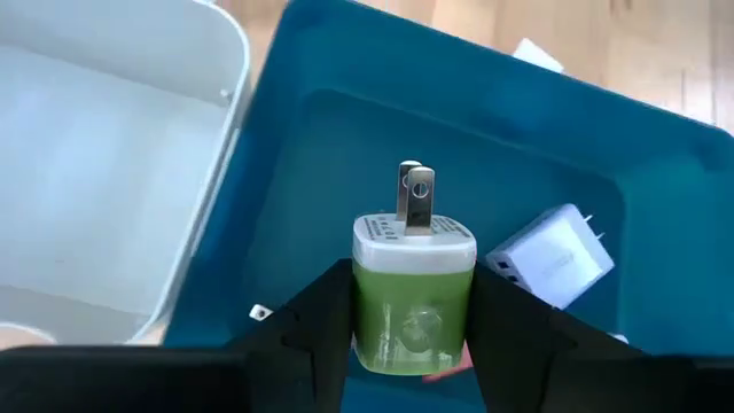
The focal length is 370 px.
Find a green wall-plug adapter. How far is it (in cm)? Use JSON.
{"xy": [413, 301], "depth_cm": 8.5}
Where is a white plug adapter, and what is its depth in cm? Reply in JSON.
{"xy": [551, 255], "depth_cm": 20.9}
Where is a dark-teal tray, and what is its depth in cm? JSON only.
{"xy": [344, 161], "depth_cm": 23.0}
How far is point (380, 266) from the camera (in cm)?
8.5
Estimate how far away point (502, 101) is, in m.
0.219
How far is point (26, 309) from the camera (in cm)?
16.2
